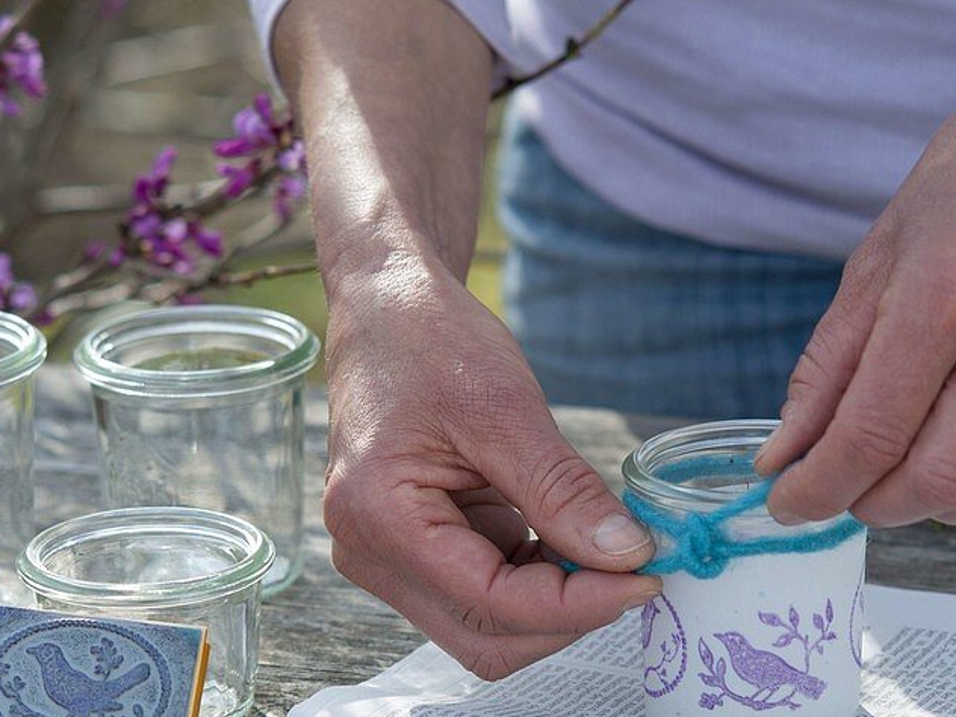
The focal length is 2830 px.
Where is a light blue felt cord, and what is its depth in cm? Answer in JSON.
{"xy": [710, 528], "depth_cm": 71.5}
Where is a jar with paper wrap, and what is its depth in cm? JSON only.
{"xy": [743, 595], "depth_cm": 71.9}
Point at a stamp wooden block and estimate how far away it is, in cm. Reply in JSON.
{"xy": [77, 693], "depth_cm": 70.7}
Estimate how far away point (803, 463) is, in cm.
69.9
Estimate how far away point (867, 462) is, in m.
0.701
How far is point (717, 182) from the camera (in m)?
1.012
